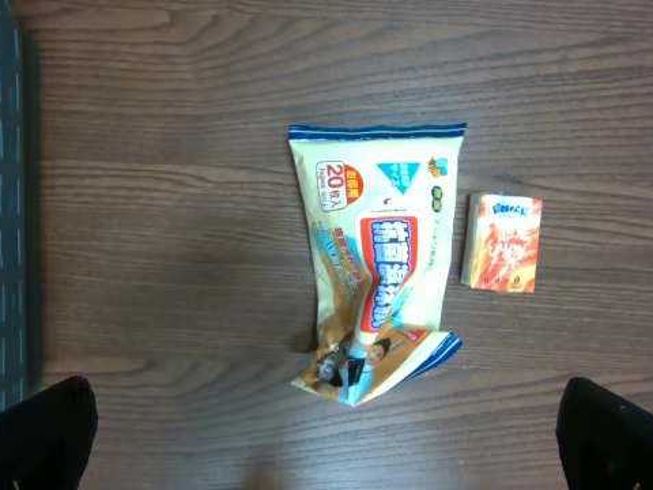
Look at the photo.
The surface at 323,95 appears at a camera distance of 36 cm.
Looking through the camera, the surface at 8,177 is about 30 cm away.
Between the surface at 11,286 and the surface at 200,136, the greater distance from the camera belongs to the surface at 200,136.
